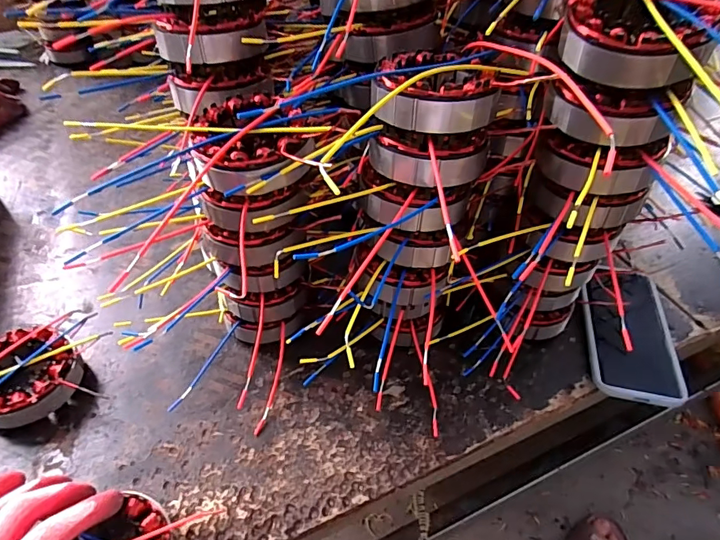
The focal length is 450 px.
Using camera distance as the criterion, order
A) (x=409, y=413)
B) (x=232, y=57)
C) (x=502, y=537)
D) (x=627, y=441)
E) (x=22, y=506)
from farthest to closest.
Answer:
1. (x=627, y=441)
2. (x=502, y=537)
3. (x=409, y=413)
4. (x=232, y=57)
5. (x=22, y=506)

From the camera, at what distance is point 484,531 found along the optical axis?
32.89 inches

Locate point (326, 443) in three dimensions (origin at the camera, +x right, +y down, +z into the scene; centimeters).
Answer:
(-2.9, 15.0, 39.3)

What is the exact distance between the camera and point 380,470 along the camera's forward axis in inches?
14.89

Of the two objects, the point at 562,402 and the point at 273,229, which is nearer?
the point at 273,229

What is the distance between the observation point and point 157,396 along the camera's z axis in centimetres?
42.0

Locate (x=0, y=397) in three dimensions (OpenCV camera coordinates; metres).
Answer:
(-0.297, 0.105, 0.375)

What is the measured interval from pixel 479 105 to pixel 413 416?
269 millimetres

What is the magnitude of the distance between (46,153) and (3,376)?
1.410 ft

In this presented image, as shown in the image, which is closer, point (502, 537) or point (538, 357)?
point (538, 357)

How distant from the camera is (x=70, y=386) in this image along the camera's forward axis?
405 millimetres

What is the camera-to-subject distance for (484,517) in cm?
85.3

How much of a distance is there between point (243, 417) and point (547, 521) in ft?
2.336

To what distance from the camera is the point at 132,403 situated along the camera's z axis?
415 mm

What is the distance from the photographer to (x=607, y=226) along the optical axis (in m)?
0.354

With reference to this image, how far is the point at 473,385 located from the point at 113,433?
0.327m

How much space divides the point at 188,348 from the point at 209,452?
0.111 metres

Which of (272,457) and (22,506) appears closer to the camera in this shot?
(22,506)

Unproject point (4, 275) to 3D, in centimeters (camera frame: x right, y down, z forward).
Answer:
(-39.9, 0.6, 51.0)

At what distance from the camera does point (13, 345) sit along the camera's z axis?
40.5cm

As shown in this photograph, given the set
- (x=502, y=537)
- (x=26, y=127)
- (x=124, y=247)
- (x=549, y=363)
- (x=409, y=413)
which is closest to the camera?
(x=409, y=413)

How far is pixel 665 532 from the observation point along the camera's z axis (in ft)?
2.752
